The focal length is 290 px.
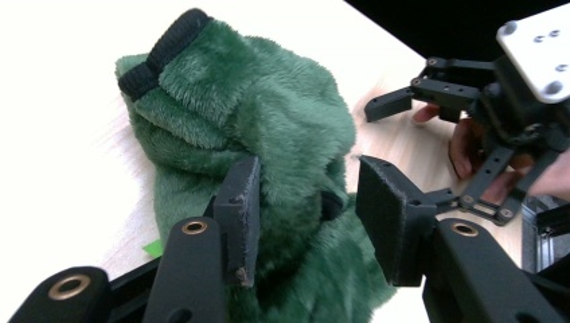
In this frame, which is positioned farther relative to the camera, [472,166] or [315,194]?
[472,166]

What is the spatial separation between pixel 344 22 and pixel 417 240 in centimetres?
32.3

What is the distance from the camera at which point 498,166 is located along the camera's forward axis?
19.3cm

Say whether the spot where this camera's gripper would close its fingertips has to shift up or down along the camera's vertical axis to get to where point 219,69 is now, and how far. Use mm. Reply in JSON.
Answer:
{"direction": "up", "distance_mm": 50}

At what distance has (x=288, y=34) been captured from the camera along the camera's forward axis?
29.2cm

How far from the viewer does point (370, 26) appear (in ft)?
1.15

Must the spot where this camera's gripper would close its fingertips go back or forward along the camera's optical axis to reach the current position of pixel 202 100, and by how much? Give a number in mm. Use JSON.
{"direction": "forward", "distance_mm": 19}

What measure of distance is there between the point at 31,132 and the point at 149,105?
0.298 feet

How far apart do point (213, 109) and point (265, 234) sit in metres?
0.06

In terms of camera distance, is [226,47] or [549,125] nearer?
[226,47]

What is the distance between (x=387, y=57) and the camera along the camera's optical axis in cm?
33.3

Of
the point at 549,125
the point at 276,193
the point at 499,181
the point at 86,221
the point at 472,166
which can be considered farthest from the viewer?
the point at 472,166

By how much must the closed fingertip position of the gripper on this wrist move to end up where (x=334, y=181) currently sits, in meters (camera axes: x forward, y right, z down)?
(0.026, 0.014, 0.002)

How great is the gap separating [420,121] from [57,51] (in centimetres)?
29.5

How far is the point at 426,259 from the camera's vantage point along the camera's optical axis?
0.07m

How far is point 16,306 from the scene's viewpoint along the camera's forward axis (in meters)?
0.13

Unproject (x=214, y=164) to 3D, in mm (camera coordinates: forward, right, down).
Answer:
(141, -34, 1)

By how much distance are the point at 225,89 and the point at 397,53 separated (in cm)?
28.2

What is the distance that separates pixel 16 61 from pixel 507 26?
300 mm

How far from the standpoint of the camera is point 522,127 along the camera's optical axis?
0.604ft

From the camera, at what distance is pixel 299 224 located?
12.8cm

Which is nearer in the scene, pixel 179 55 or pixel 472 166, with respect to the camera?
pixel 179 55

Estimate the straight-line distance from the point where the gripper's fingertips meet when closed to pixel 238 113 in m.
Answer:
0.05

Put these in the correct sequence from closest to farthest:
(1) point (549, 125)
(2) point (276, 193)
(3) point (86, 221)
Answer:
(2) point (276, 193)
(3) point (86, 221)
(1) point (549, 125)

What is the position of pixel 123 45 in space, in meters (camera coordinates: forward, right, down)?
(0.220, -0.123, -0.089)

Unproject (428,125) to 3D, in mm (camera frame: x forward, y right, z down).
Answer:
(297, 146, -37)

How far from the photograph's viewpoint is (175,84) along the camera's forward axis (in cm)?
13.4
